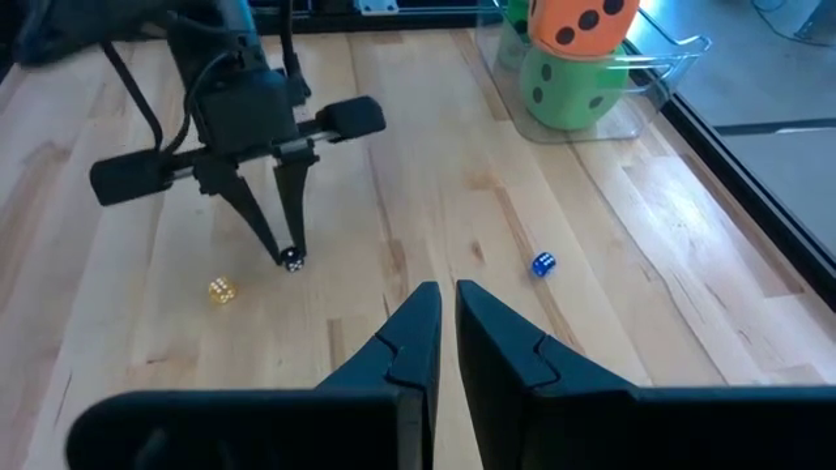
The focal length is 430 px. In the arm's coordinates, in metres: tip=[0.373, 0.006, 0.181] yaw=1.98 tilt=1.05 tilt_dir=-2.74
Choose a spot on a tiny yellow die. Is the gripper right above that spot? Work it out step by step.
Tiny yellow die: at (222, 287)
Where the gripper would land: (426, 466)
Gap right in the picture: about -0.151 m
Gap up in the picture: about 0.116 m
Picture right, in the arm's axes = (cos(yaw), sin(yaw)) = (cos(1.98), sin(1.98)) = (-0.398, 0.917)
Picture up, in the arm's axes = (-sin(yaw), cos(yaw)) = (-0.917, -0.398)
Move = gap right * picture right + gap up * picture up = -0.151 * (-0.398, 0.917) + 0.116 * (-0.917, -0.398) = (-0.046, -0.185) m
Target = tip + move = (0.373, 0.006) + (-0.046, -0.185) = (0.327, -0.179) m
Length of the move = sqrt((-0.046)^2 + (-0.185)^2) = 0.191 m
Lined up (within 0.02 m)? 0.191 >= 0.02, so no
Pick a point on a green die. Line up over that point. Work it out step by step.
Green die: at (570, 89)
Where the gripper would land: (426, 466)
Gap right in the picture: about 0.145 m
Gap up in the picture: about 0.326 m
Picture right, in the arm's axes = (cos(yaw), sin(yaw)) = (cos(1.98), sin(1.98)) = (-0.398, 0.917)
Picture up, in the arm's axes = (-sin(yaw), cos(yaw)) = (-0.917, -0.398)
Move = gap right * picture right + gap up * picture up = 0.145 * (-0.398, 0.917) + 0.326 * (-0.917, -0.398) = (-0.357, 0.003) m
Target = tip + move = (0.373, 0.006) + (-0.357, 0.003) = (0.016, 0.009) m
Length of the move = sqrt((-0.357)^2 + 0.003^2) = 0.357 m
Lined up already (within 0.02 m)? 0.357 >= 0.02, so no
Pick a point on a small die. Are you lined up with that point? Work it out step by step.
Small die: at (544, 263)
Where the gripper would land: (426, 466)
Gap right in the picture: about 0.095 m
Gap up in the picture: about 0.145 m
Picture right, in the arm's axes = (cos(yaw), sin(yaw)) = (cos(1.98), sin(1.98)) = (-0.398, 0.917)
Picture up, in the arm's axes = (-sin(yaw), cos(yaw)) = (-0.917, -0.398)
Move = gap right * picture right + gap up * picture up = 0.095 * (-0.398, 0.917) + 0.145 * (-0.917, -0.398) = (-0.171, 0.029) m
Target = tip + move = (0.373, 0.006) + (-0.171, 0.029) = (0.202, 0.035) m
Length of the move = sqrt((-0.171)^2 + 0.029^2) = 0.173 m
Lined up (within 0.02 m)? 0.173 >= 0.02, so no
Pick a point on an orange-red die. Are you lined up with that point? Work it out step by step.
Orange-red die: at (579, 28)
Where the gripper would land: (426, 466)
Gap right in the picture: about 0.134 m
Gap up in the picture: about 0.324 m
Picture right, in the arm's axes = (cos(yaw), sin(yaw)) = (cos(1.98), sin(1.98)) = (-0.398, 0.917)
Picture up, in the arm's axes = (-sin(yaw), cos(yaw)) = (-0.917, -0.398)
Move = gap right * picture right + gap up * picture up = 0.134 * (-0.398, 0.917) + 0.324 * (-0.917, -0.398) = (-0.350, -0.006) m
Target = tip + move = (0.373, 0.006) + (-0.350, -0.006) = (0.023, 0.000) m
Length of the move = sqrt((-0.350)^2 + (-0.006)^2) = 0.350 m
Lined up (within 0.02 m)? 0.350 >= 0.02, so no
